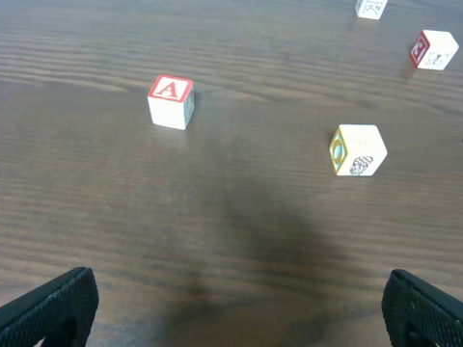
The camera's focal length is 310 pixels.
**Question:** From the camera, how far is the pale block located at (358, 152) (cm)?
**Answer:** Around 23.0 centimeters.

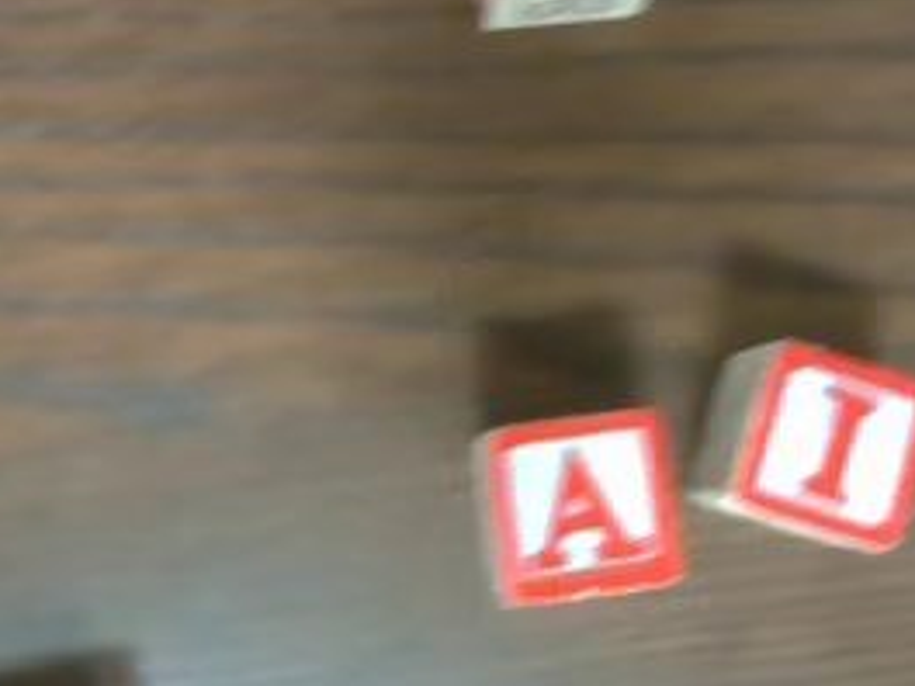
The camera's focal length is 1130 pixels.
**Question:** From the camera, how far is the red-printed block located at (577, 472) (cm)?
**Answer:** Around 18.9 centimeters.

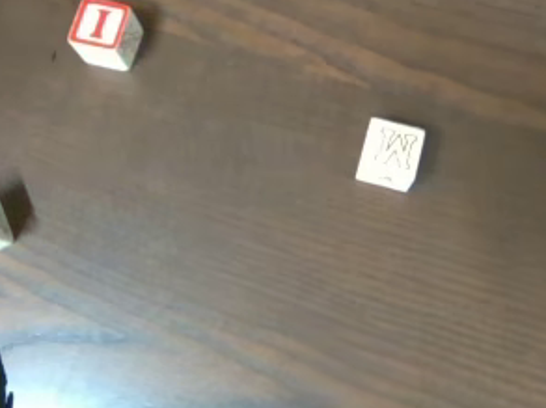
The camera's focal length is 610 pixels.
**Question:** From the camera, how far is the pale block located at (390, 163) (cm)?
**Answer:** Around 32.3 centimeters.

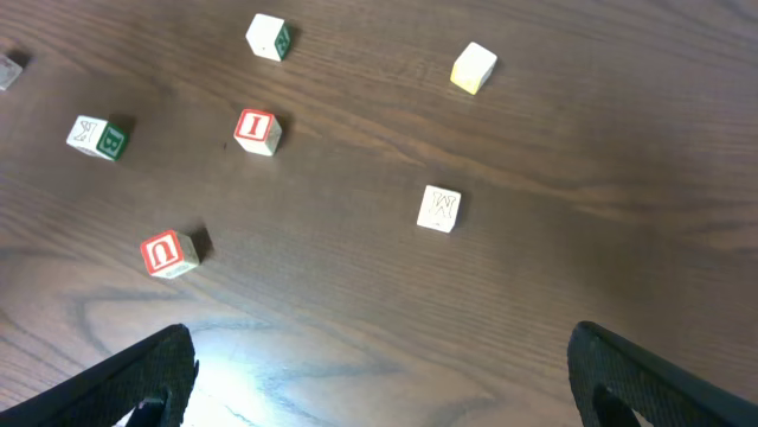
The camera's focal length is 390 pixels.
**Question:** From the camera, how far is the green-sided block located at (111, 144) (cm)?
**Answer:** Around 36.8 centimeters.

